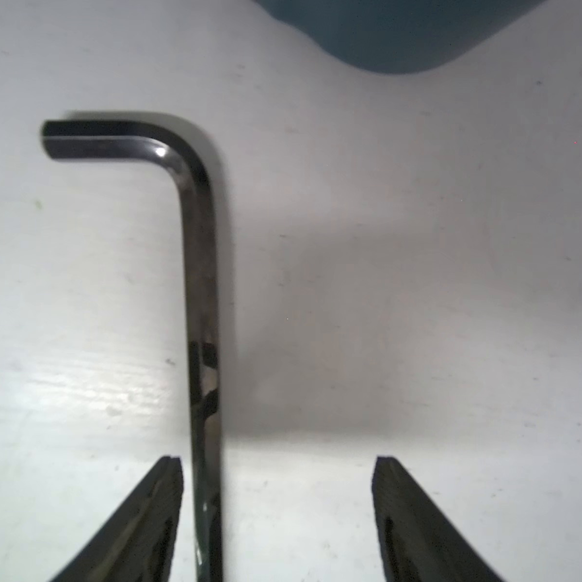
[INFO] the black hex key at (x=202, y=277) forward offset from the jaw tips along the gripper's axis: 3 centimeters
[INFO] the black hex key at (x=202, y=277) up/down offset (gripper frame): 4 centimeters up
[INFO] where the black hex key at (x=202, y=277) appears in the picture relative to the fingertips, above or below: Above
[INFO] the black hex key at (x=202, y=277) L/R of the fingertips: Left
